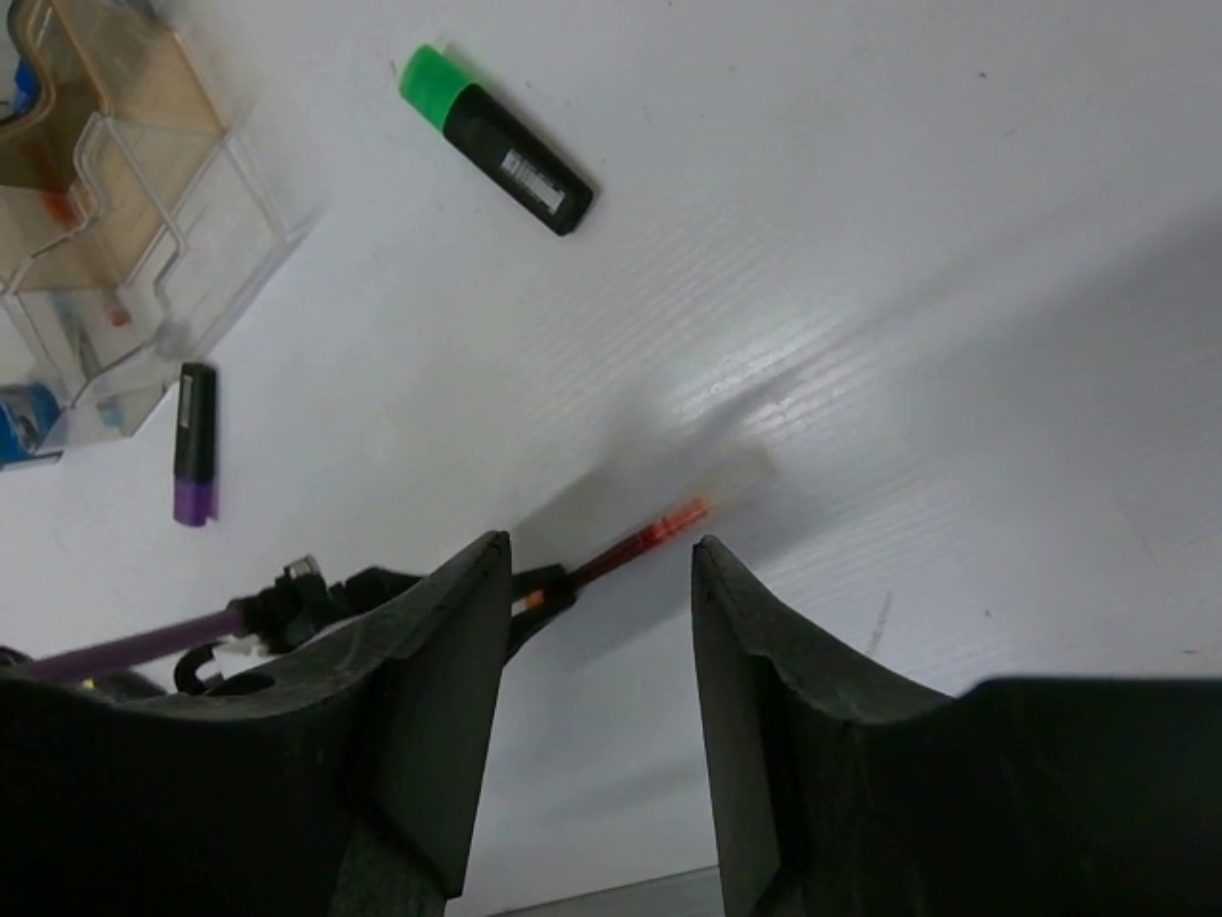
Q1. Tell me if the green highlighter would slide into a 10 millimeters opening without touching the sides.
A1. No

